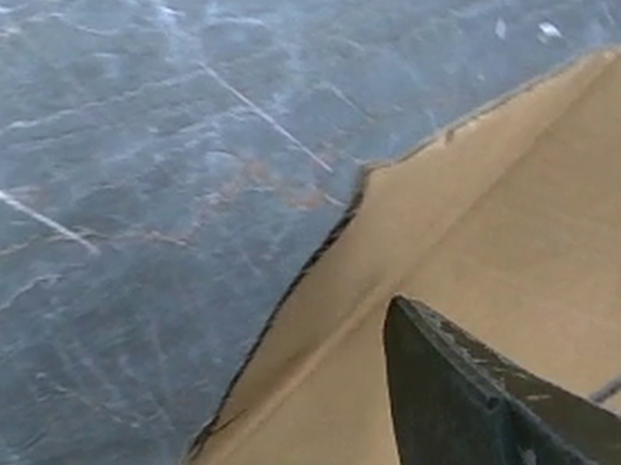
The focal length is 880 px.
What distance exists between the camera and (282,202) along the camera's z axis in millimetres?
301

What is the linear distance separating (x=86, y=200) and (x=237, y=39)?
83 millimetres

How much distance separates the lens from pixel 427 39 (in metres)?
0.344

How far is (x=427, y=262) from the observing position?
0.175m

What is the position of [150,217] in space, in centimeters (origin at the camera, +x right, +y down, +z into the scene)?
(-5.2, -0.5, 28.1)

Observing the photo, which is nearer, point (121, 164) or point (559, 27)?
point (121, 164)

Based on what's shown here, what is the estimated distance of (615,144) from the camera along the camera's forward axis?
153mm

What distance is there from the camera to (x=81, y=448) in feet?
0.833

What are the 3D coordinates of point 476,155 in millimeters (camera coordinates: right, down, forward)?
(28, -13, 155)

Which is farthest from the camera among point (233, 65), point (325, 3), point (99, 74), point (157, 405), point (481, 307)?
point (325, 3)

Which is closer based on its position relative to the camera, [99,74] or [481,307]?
[481,307]

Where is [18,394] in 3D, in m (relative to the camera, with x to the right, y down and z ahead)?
(-0.086, 0.048, 0.251)

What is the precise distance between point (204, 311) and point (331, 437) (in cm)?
6.2

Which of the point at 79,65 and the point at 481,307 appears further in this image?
the point at 79,65

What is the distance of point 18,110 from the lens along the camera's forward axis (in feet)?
0.896

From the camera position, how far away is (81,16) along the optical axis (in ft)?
0.951

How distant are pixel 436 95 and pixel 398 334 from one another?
8.12 inches

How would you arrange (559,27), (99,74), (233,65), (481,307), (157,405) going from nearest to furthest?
(481,307) → (157,405) → (99,74) → (233,65) → (559,27)

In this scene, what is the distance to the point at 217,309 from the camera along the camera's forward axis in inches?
11.11

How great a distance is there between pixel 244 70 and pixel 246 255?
6.8 cm

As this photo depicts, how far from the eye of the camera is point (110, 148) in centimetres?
28.2

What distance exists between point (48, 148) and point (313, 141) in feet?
0.307

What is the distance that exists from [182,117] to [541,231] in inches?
6.19
